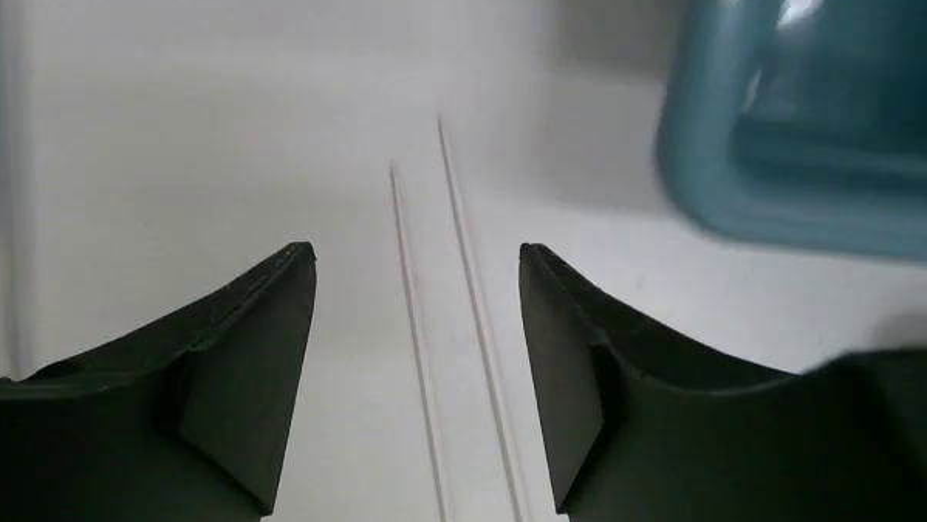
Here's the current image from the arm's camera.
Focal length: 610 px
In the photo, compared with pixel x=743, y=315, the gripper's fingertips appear higher.
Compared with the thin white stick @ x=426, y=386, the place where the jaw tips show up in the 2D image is higher.
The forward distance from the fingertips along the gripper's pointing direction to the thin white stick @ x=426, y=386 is 2.9 cm.
